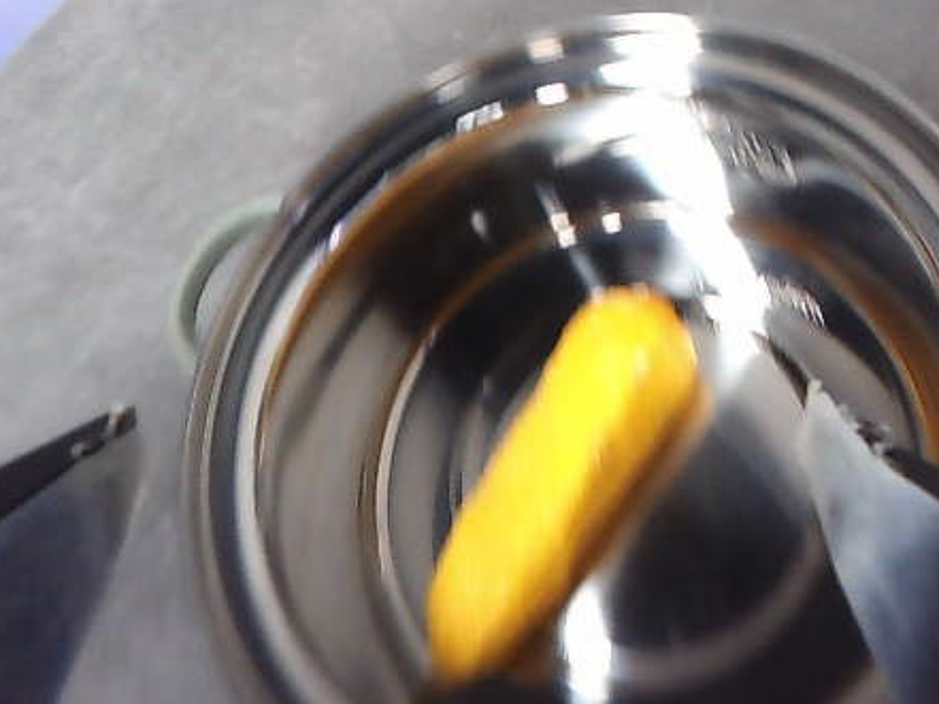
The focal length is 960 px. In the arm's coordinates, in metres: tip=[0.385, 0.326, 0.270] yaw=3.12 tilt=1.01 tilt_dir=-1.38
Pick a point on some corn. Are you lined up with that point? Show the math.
Corn: pixel (569, 475)
Going straight down, the gripper lands at: (681, 691)
Gap right in the image ≈ -0.023 m
Gap up in the image ≈ 0.057 m
Image right, in the arm's axes = (cos(yaw), sin(yaw)) = (cos(3.12), sin(3.12)) = (-1.000, 0.022)
Image up, in the arm's axes = (-sin(yaw), cos(yaw)) = (-0.022, -1.000)
Move = gap right · image right + gap up · image up = -0.023 · (-1.000, 0.022) + 0.057 · (-0.022, -1.000) = (0.022, -0.058) m
Goal = tip + move = (0.385, 0.326) + (0.022, -0.058) = (0.407, 0.268) m
Distance to move = √(0.022² + (-0.058)²) = 0.062 m
Lined up (within 0.02 m)? 0.062 ≥ 0.02, so no
